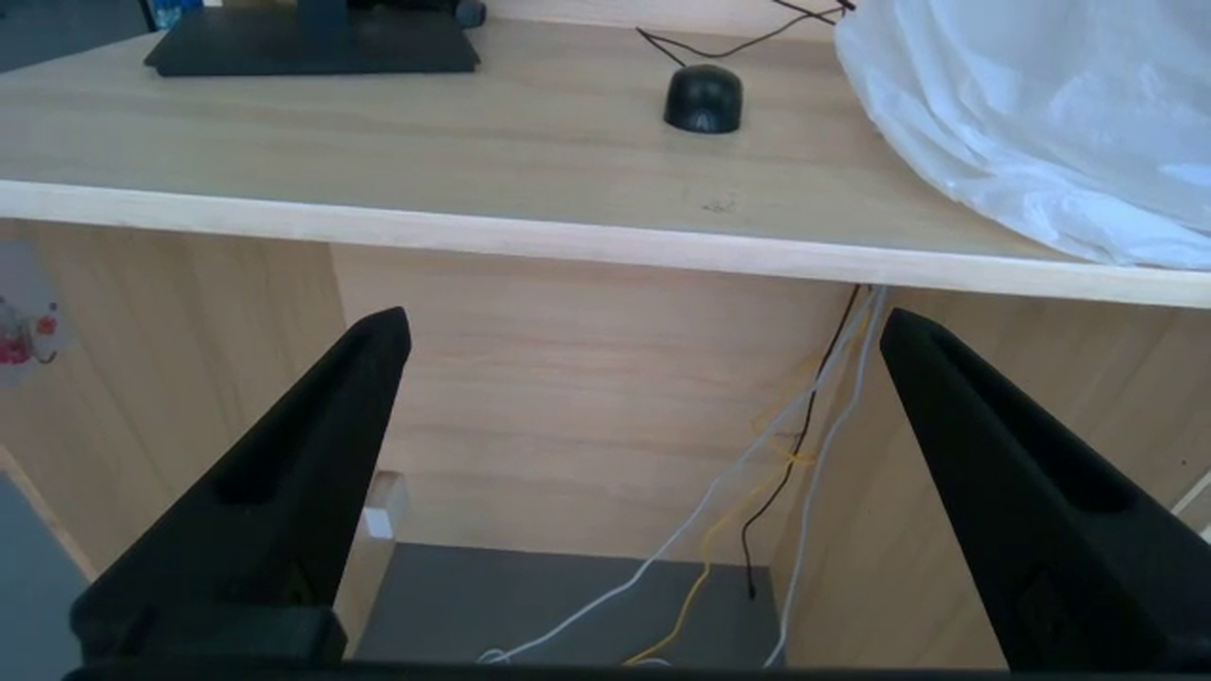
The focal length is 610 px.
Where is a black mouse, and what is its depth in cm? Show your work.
Pixel: (704, 103)
Endpoints: (668, 92), (740, 104)
Size in pixels = √((740 - 668)² + (104 - 92)²) = 73 px
Actual size ≈ 4.7 cm
Depth = focal length · actual size / size in pixels = 610 · 4.7 / 73 = 39.3 cm
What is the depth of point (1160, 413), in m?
0.396
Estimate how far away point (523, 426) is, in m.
0.914
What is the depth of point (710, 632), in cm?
100.1
